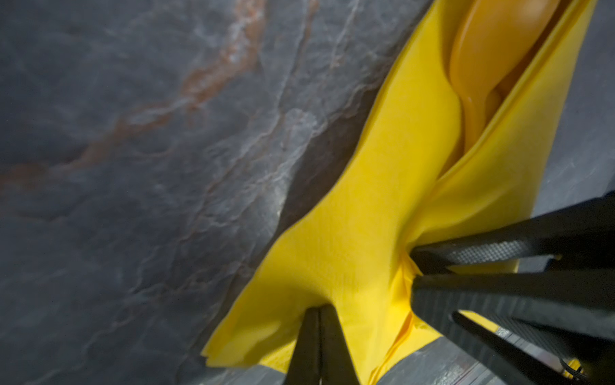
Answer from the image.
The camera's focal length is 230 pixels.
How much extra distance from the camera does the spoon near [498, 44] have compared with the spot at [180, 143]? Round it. 0.02 m
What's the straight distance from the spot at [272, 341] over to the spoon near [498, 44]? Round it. 0.13 m
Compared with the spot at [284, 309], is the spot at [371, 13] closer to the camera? yes
